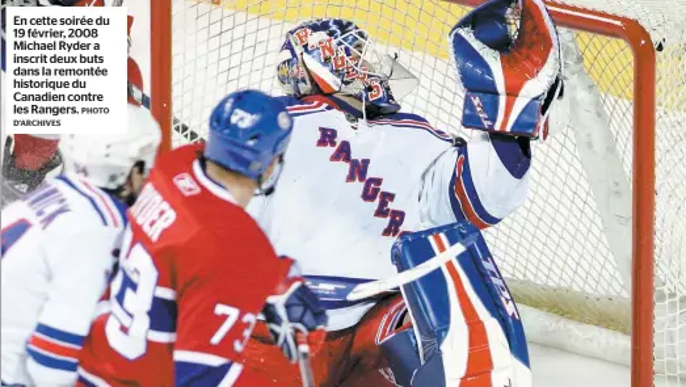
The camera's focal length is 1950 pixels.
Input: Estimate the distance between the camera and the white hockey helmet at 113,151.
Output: ~4.40 metres
